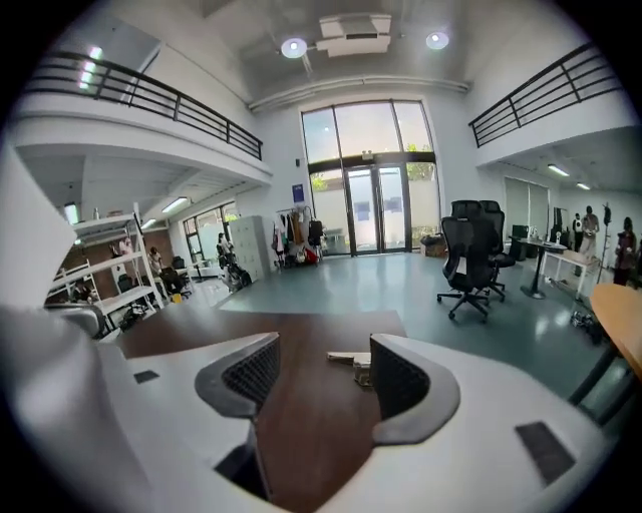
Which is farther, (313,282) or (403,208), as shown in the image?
(403,208)

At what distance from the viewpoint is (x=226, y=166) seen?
2216 millimetres

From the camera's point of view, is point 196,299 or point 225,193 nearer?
point 196,299

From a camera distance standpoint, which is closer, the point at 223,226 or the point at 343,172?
the point at 343,172

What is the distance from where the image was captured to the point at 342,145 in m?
3.461

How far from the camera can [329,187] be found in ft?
12.600

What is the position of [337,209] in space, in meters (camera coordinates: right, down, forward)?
(0.347, -1.362, 3.978)

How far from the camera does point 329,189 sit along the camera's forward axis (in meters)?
3.857

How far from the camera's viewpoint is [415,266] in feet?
9.330

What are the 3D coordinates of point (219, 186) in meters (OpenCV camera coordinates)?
(-2.969, -2.063, 3.510)

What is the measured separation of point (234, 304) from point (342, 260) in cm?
273.9

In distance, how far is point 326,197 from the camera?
154.61 inches

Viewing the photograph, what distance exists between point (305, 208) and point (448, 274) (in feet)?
10.730

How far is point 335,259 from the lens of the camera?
4209 millimetres

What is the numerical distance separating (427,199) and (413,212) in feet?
1.837

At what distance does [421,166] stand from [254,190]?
15.375 feet

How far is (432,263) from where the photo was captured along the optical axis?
284.3 centimetres

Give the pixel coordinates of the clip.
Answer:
[362, 360]
